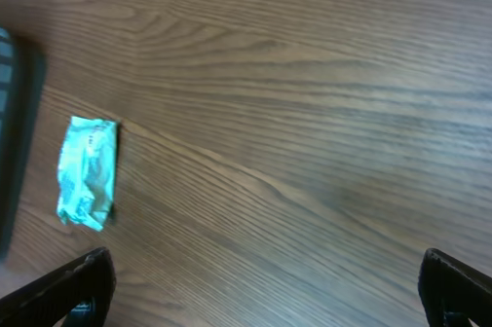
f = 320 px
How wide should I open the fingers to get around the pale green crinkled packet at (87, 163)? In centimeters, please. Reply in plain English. To fit around the pale green crinkled packet at (87, 163), the fingers should spread 6 centimeters.
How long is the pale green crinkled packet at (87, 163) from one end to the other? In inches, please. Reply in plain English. Lengthwise, the pale green crinkled packet at (87, 163) comes in at around 5 inches.
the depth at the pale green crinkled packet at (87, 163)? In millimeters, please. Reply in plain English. From the lens, the pale green crinkled packet at (87, 163) is about 347 millimeters away.
